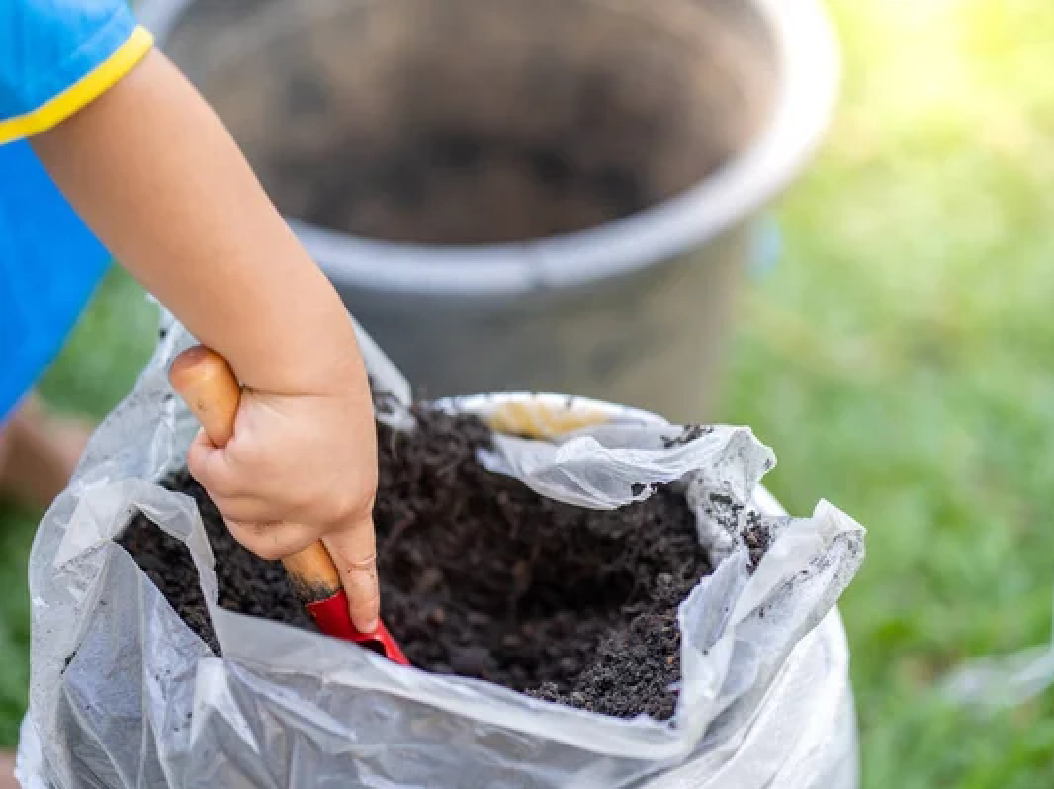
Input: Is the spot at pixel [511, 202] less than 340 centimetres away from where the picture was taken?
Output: yes
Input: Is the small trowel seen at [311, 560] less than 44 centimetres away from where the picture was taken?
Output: no
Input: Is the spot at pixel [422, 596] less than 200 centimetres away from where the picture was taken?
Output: yes
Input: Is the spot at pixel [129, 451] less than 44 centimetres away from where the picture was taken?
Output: no
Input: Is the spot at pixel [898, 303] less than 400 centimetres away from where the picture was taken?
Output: yes
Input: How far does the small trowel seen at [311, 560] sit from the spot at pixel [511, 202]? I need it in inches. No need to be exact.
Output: 27 inches
